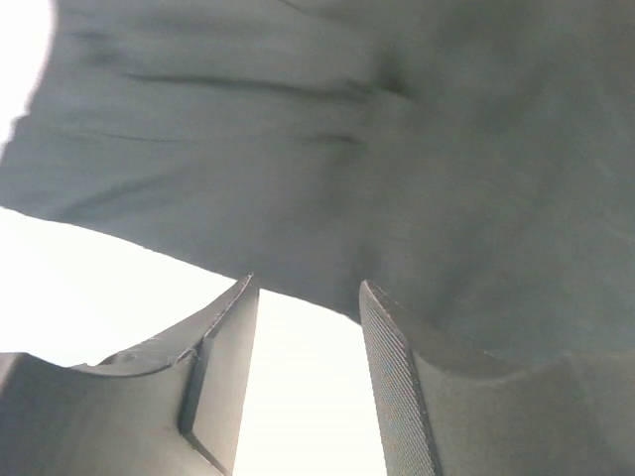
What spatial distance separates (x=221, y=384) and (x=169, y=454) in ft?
0.087

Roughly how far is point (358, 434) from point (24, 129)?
332 mm

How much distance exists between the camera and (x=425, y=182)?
211 mm

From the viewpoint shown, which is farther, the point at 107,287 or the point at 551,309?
the point at 107,287

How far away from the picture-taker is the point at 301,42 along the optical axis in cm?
24.1

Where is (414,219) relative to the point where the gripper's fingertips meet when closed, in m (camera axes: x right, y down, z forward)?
(0.058, -0.030, 0.062)

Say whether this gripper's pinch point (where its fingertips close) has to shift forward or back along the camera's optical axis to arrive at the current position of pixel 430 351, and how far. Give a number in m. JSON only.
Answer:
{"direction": "back", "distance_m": 0.070}

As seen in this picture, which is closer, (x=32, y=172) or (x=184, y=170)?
(x=184, y=170)

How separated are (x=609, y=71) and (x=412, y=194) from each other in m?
0.111

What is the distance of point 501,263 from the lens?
0.197m

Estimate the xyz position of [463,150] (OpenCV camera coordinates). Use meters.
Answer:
(0.082, -0.049, 0.207)

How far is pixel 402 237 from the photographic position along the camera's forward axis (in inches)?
8.38

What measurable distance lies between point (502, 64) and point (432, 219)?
0.295ft

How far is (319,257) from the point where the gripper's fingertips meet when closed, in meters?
0.078

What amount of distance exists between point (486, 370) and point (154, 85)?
284mm

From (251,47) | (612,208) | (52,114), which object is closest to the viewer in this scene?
(612,208)

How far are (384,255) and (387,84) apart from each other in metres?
0.098

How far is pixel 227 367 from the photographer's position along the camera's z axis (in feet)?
0.325

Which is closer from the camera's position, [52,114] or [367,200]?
[367,200]

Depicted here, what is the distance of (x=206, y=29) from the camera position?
0.264 meters

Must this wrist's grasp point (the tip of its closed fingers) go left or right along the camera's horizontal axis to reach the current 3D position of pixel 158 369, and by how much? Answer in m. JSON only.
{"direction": "left", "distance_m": 0.024}

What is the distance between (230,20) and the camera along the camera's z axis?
0.258m

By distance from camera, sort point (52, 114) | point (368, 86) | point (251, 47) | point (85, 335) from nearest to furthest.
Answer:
point (368, 86)
point (251, 47)
point (85, 335)
point (52, 114)

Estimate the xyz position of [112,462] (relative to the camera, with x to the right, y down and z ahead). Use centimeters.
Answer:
(-2.6, 2.9, 5.0)

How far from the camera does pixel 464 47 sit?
0.211 metres

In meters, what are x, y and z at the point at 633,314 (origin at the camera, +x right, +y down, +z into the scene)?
(0.150, 0.034, 0.178)

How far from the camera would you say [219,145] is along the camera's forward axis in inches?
9.95
